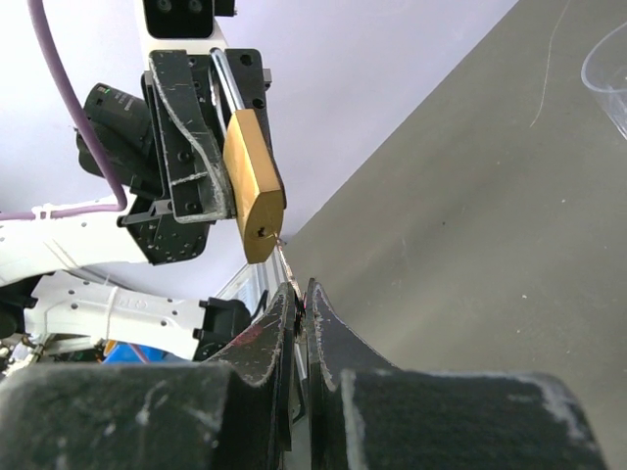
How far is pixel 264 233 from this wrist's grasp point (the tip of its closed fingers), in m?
0.033

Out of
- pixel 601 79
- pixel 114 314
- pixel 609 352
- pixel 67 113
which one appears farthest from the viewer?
pixel 67 113

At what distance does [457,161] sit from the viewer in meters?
0.525

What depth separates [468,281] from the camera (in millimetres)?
418

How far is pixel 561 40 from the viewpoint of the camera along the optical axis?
49.1 centimetres

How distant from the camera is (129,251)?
0.364m

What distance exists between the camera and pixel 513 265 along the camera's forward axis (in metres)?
0.388

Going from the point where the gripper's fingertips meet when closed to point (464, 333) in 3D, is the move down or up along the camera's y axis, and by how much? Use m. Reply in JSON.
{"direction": "down", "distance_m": 0.077}

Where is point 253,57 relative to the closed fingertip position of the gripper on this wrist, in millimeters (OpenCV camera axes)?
(-34, -132, 87)

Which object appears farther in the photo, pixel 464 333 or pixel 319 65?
pixel 319 65

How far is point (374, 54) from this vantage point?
648 mm

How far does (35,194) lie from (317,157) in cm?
50.4

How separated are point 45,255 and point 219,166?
0.962 ft

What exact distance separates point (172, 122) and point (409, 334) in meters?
0.340

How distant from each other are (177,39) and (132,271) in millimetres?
663

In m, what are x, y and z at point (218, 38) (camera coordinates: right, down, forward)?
(-0.062, -0.131, 0.249)

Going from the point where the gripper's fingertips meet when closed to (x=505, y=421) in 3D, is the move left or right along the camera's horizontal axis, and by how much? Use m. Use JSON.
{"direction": "right", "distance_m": 0.019}

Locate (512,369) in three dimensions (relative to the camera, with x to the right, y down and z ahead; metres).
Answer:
(0.178, 0.117, 0.339)

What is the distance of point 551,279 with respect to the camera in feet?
1.161

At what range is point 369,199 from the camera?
2.087 ft

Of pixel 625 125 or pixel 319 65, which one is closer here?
pixel 625 125

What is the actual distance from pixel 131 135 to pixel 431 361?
35.4cm

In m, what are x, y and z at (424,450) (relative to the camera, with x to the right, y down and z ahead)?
(0.009, 0.017, 0.030)

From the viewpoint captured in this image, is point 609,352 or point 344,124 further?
point 344,124

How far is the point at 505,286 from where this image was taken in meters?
0.384

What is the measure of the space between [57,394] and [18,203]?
807 millimetres

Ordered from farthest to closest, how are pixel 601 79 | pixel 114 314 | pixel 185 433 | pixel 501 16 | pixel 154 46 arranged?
pixel 501 16 > pixel 114 314 > pixel 601 79 > pixel 154 46 > pixel 185 433
